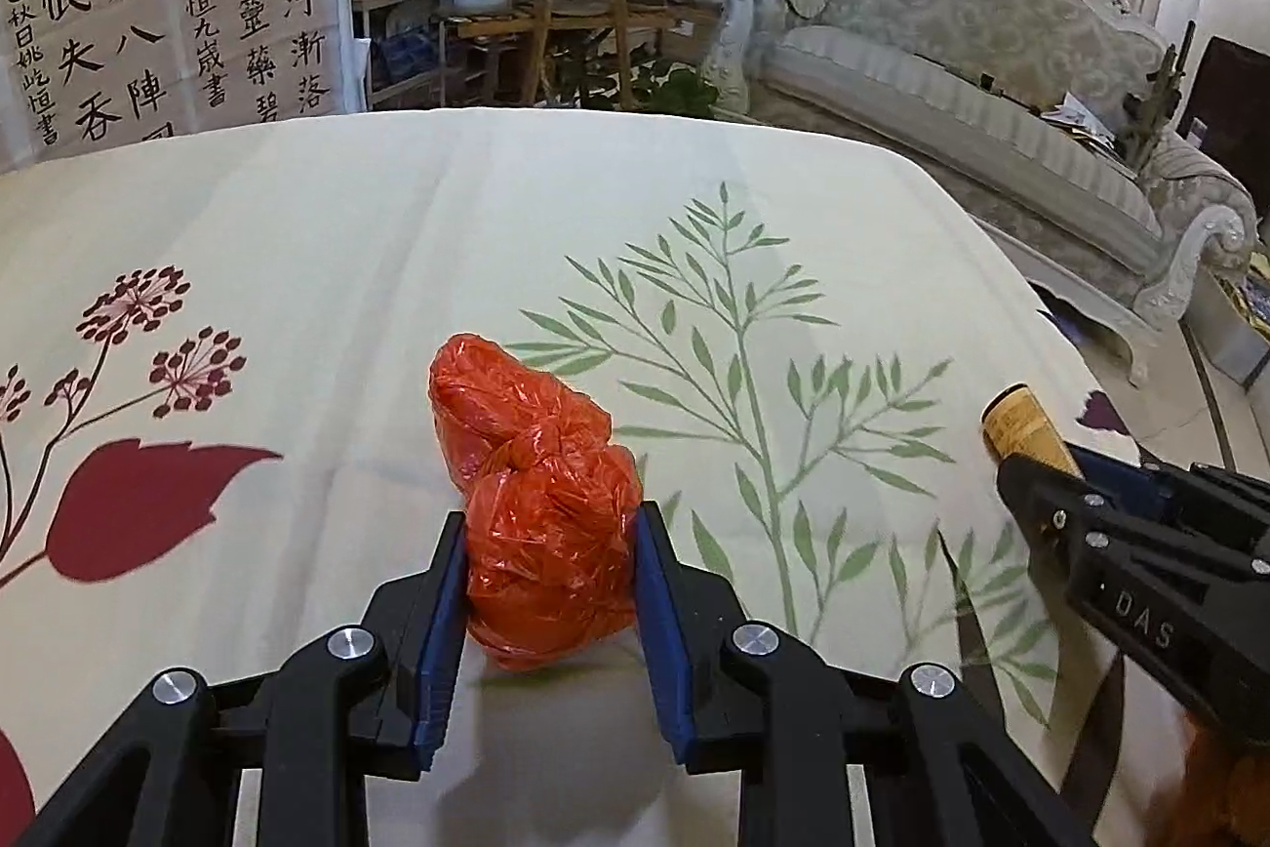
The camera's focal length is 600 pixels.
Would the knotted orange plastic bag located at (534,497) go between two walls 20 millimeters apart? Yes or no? No
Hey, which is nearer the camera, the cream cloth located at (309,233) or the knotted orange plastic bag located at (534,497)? The knotted orange plastic bag
